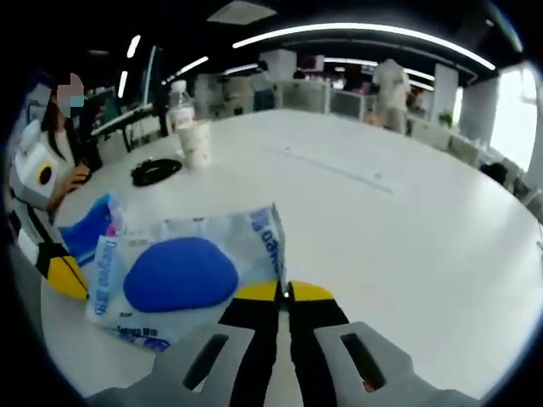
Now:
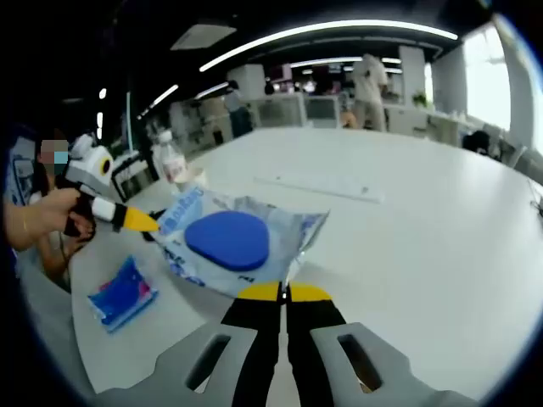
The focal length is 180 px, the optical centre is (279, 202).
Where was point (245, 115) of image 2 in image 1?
[270, 98]
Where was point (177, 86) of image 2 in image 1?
[207, 58]
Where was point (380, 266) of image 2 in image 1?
[385, 259]
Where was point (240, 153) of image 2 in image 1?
[255, 124]
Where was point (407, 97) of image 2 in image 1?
[434, 114]
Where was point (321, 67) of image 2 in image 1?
[354, 67]
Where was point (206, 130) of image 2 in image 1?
[228, 105]
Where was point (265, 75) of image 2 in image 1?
[297, 64]
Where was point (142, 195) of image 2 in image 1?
[146, 147]
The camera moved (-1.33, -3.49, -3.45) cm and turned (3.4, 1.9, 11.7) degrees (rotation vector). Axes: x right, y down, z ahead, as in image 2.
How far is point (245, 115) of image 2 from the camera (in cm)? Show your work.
Match in image 1: (270, 98)
Lens distortion: too large to triangulate
Estimated depth ≈ 326.2 cm
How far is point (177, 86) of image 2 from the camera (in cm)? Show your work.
Match in image 1: (207, 58)
Lens distortion: too large to triangulate
Estimated depth ≈ 389.8 cm
